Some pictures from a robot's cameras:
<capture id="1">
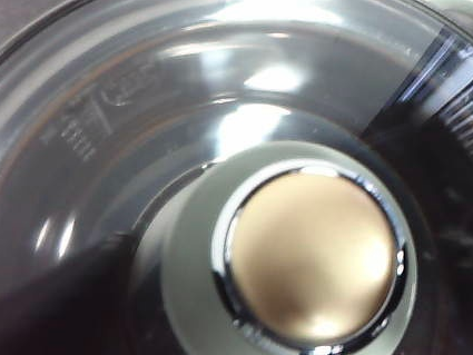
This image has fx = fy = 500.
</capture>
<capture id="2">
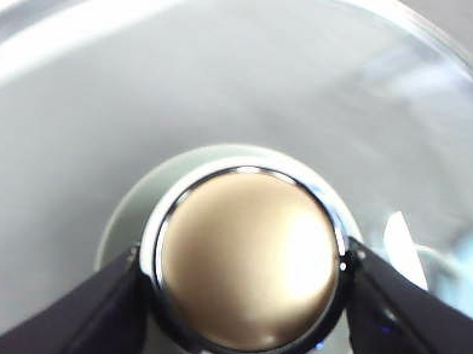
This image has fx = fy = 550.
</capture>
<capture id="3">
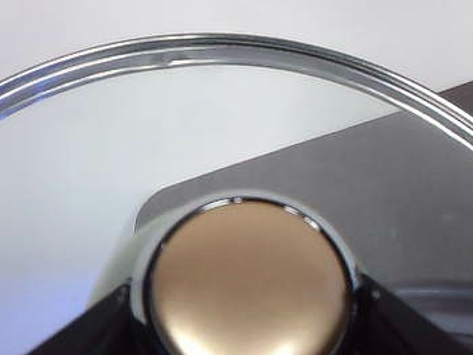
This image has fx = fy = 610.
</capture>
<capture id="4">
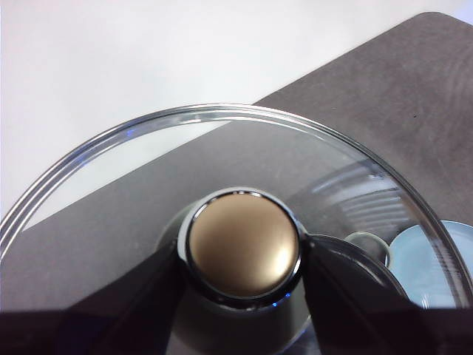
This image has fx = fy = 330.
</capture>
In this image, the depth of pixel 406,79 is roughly 82.4 centimeters.
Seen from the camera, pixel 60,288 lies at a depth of 64.0 centimeters.
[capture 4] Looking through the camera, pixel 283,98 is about 86.4 centimeters away.
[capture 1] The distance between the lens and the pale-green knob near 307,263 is 10.3 centimeters.
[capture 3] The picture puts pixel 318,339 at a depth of 10.3 centimeters.
